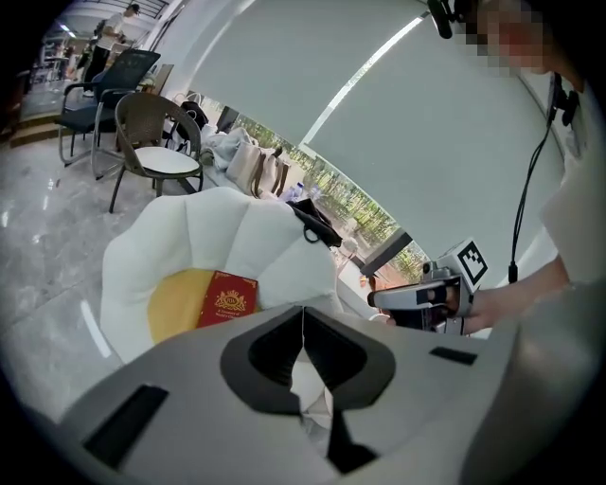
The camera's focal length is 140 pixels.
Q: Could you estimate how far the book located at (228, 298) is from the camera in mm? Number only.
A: 439
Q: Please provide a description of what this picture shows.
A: A wide-angle view past a gripper's dark jaws shows an indoor space with a white scalloped cushioned seat, several items of furniture, bags by a window with lowered blinds, and a person at the right operating a hand-held device.
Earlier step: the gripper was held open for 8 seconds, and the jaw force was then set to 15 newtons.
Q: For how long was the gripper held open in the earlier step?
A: 8 seconds
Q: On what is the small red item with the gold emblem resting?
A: It is resting on the white, scalloped cushioned seat, next to a yellow item.
